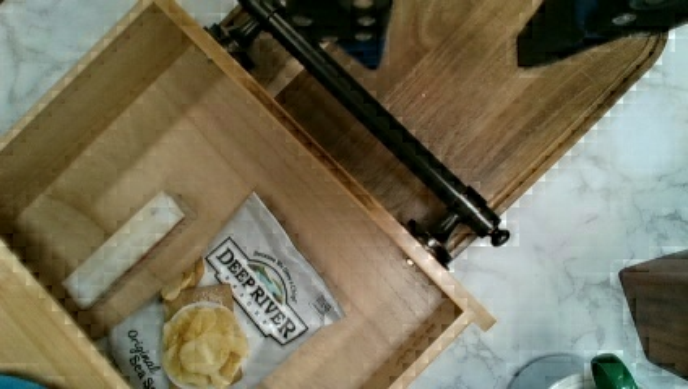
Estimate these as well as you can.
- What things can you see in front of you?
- Wooden drawer, black bar handle, chip bag, pale block, wooden board, marble-patterned surface
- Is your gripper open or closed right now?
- My gripper is open, with its two dark fingers spread apart.
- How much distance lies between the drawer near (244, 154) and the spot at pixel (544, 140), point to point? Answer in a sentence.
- That's roughly 271 mm.
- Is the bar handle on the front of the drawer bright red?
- No, the bar handle on the drawer is black.
